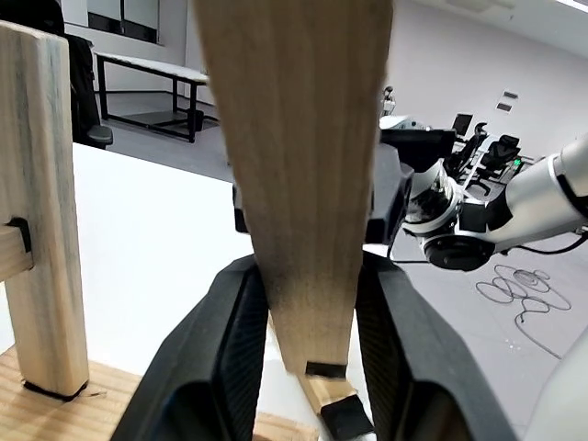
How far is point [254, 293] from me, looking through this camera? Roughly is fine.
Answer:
~8 cm
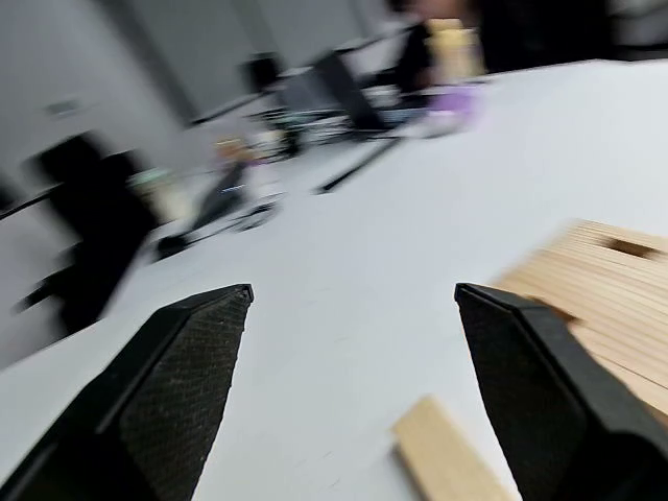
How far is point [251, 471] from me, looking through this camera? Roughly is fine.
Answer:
~23 cm
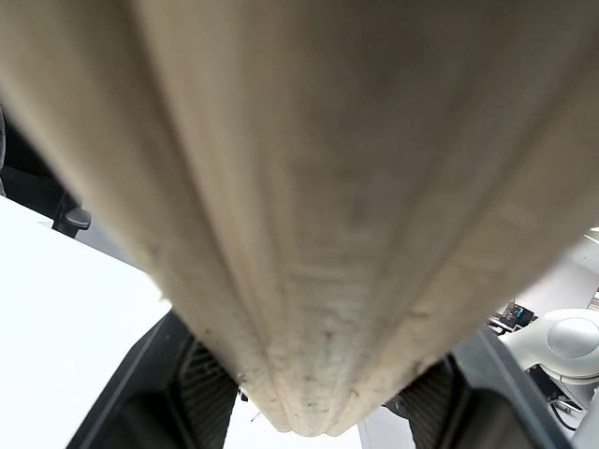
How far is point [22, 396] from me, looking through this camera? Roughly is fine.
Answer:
~28 cm
